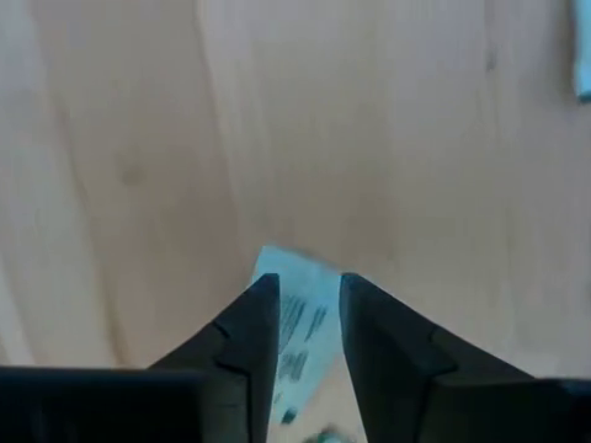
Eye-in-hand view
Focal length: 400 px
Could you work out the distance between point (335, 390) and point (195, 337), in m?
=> Somewhere around 0.078 m.
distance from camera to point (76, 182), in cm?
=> Its depth is about 11.6 cm.
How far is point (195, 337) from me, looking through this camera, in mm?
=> I'd estimate 69 mm.
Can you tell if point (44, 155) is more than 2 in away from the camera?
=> Yes.
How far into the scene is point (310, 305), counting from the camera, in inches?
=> The camera is 4.8 in from point (310, 305).
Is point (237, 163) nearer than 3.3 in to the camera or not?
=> No.
